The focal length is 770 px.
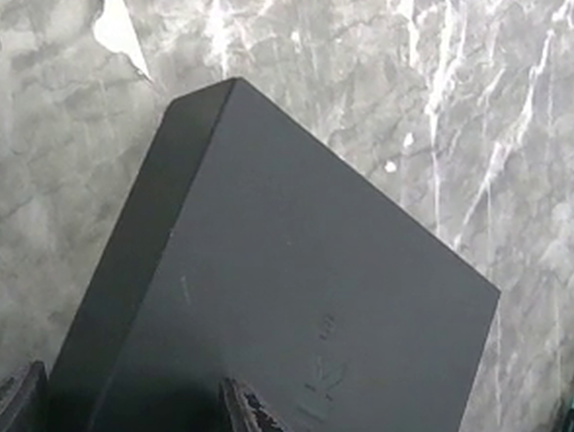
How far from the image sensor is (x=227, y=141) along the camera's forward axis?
0.512 feet

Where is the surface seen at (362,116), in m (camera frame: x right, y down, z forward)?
(0.020, -0.027, 0.219)

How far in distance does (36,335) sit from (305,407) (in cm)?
6.0

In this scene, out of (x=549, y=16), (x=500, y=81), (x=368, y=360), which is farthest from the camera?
(x=549, y=16)

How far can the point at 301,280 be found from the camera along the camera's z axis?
0.168 meters

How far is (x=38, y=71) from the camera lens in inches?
6.14

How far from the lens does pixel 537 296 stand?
0.269 m

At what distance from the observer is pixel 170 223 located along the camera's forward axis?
0.148m

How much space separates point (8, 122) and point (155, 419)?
0.066m

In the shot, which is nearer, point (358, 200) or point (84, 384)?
point (84, 384)

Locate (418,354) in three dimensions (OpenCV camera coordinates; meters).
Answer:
(0.032, 0.034, 0.191)

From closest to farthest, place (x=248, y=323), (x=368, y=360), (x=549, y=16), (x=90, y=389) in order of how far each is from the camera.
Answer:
(x=90, y=389) → (x=248, y=323) → (x=368, y=360) → (x=549, y=16)

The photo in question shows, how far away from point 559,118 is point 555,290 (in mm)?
59

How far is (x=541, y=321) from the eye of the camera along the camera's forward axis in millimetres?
270

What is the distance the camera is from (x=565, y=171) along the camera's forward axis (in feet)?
0.931

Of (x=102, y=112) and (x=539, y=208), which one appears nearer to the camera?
(x=102, y=112)

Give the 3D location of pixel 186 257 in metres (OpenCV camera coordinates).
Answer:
(-0.020, 0.008, 0.148)

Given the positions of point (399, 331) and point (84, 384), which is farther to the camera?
point (399, 331)

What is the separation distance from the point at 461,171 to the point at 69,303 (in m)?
0.137

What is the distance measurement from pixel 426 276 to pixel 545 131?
0.349ft

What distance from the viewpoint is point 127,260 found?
0.151 metres

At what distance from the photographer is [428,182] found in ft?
0.772

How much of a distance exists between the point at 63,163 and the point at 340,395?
8.0 cm
